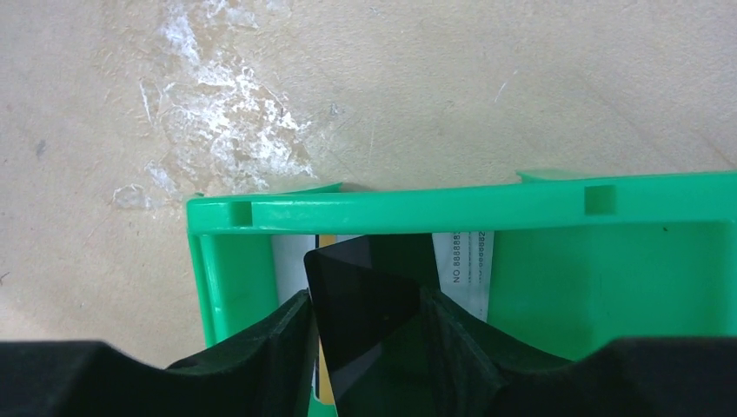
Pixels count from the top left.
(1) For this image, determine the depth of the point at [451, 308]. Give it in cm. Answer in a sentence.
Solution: Seen from the camera, the point at [451, 308] lies at a depth of 11.0 cm.
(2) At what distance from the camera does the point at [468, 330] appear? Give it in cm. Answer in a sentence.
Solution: The point at [468, 330] appears at a camera distance of 9.1 cm.
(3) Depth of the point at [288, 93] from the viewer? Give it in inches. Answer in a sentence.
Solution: Seen from the camera, the point at [288, 93] lies at a depth of 6.9 in.
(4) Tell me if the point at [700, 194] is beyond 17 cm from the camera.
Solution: No
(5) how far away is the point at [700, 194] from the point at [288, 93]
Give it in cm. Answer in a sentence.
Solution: The straight-line distance between the point at [288, 93] and the point at [700, 194] is 15.6 cm.
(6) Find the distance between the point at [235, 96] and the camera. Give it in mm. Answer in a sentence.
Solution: Looking through the camera, the point at [235, 96] is about 181 mm away.
